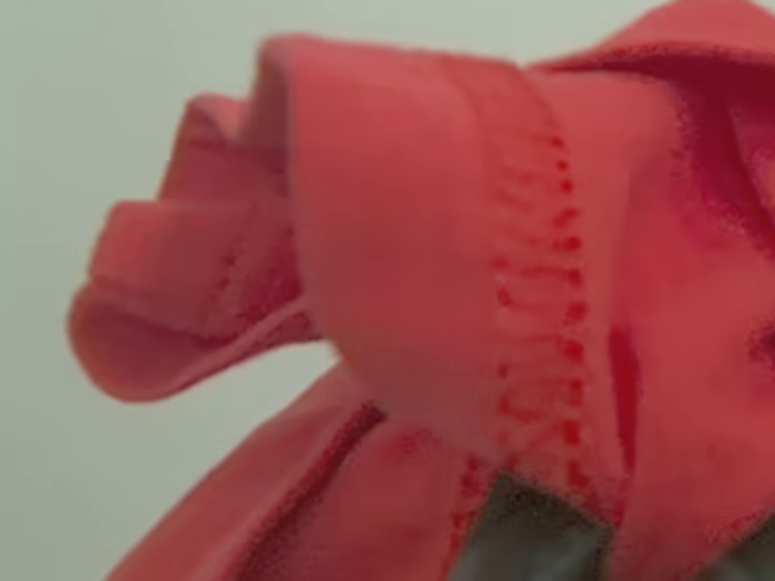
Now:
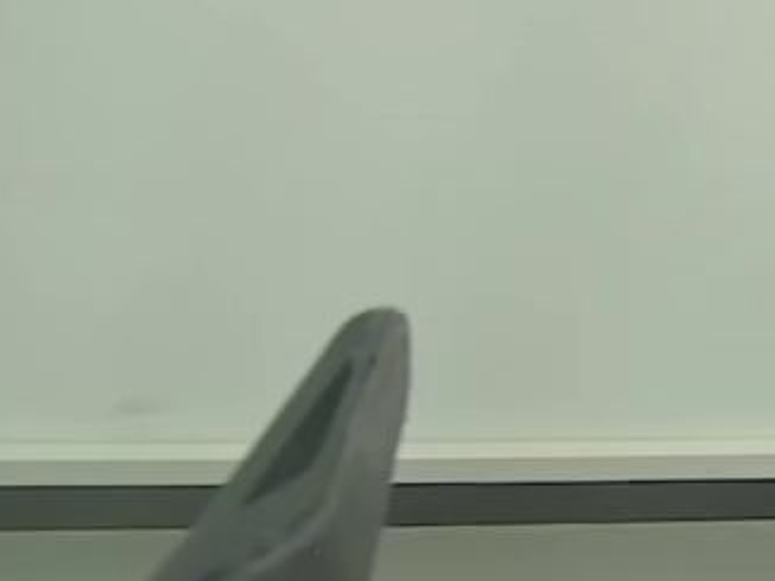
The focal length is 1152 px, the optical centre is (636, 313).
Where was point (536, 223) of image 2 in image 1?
[31, 550]
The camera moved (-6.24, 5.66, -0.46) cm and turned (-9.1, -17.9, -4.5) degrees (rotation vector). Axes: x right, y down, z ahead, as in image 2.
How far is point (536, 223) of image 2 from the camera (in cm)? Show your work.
In image 1: (31, 550)
Lens distortion: too large to triangulate
Estimated depth ≈ 66.4 cm
